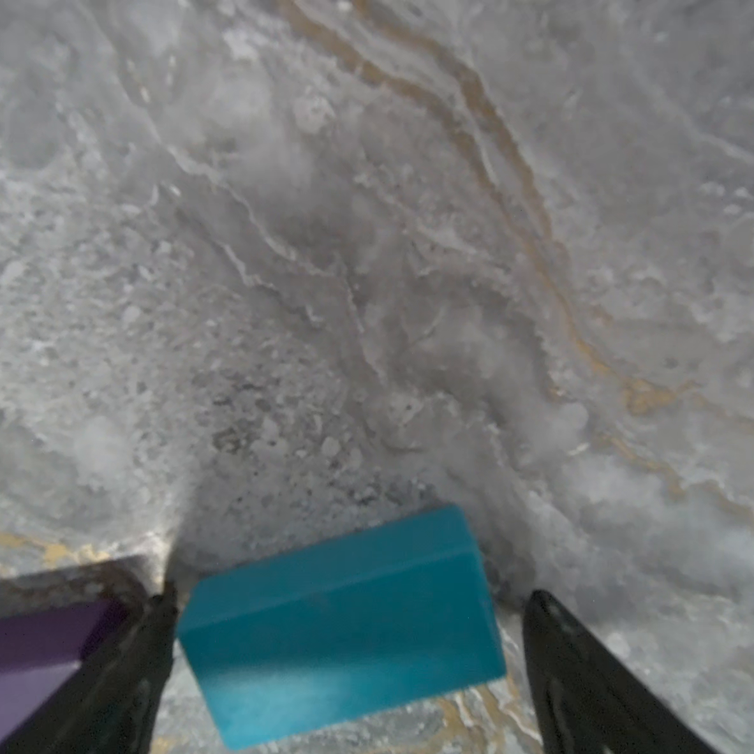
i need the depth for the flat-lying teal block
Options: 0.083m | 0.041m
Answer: 0.083m
